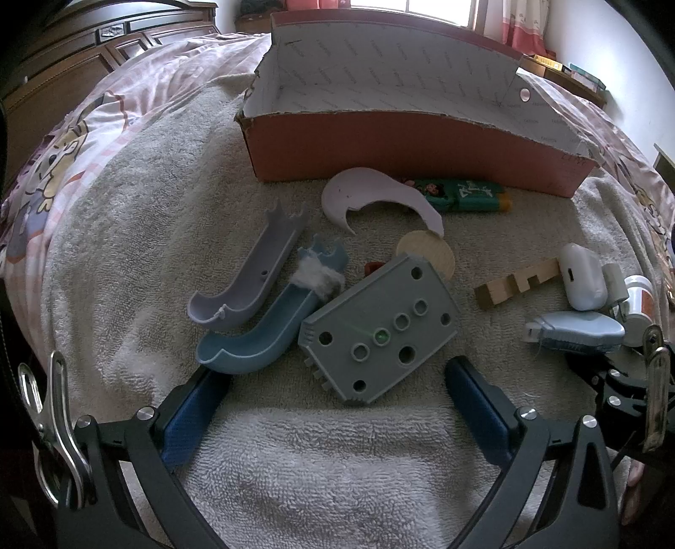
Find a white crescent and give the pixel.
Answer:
(371,190)

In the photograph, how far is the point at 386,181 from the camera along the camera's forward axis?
0.429 ft

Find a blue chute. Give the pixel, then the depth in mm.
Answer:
(262,334), 93 mm

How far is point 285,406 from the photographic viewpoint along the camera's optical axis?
91mm

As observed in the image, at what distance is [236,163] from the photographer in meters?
0.156

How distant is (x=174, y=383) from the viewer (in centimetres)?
9.1

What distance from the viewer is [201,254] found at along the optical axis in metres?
0.124

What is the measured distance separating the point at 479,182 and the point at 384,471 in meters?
0.164

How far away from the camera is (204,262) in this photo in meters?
0.122

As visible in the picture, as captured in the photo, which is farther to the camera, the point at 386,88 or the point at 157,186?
the point at 386,88

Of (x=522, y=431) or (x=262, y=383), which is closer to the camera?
(x=522, y=431)

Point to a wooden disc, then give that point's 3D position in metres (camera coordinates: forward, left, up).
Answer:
[430,253], at (0.115, -0.043, 0.014)

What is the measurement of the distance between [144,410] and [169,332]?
0.050 metres

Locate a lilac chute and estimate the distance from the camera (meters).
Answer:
(248, 279), 0.115 meters

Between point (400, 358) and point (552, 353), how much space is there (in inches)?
3.61

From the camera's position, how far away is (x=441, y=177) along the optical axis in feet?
0.467

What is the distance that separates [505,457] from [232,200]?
176mm

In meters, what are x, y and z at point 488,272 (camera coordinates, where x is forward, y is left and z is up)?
(0.122, -0.080, 0.006)

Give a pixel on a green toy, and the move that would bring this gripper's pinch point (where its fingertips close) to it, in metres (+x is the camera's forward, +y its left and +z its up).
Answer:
[463,194], offset (0.003, -0.074, 0.088)

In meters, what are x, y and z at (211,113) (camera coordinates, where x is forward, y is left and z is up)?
(0.196, 0.126, 0.170)

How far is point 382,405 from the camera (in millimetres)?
91

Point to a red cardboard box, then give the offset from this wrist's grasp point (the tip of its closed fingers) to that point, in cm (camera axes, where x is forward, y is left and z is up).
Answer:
(379, 148), offset (-0.6, -2.2, 10.7)

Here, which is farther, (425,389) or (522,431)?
(425,389)
